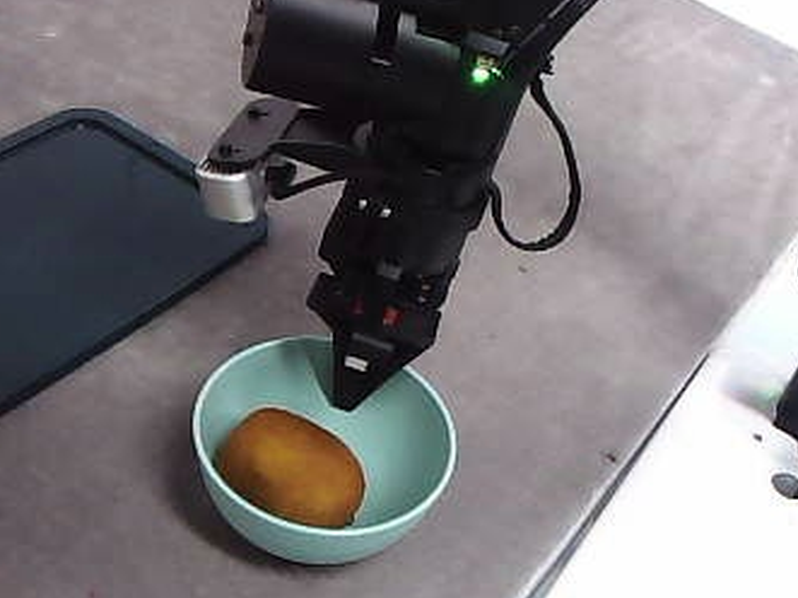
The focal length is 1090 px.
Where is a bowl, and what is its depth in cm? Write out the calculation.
Location: (399, 432)
Opposite edges: (196, 450), (454, 450)
Size in pixels = 454 - 196 = 258 px
True size ≈ 11.9 cm
Distance = focal length * true size / size in pixels = 1090 * 11.9 / 258 = 50.3 cm
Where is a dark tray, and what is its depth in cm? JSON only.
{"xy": [13, 261], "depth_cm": 60.2}
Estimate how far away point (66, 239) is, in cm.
62.5
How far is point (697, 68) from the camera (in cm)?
98.7
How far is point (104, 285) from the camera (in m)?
0.61
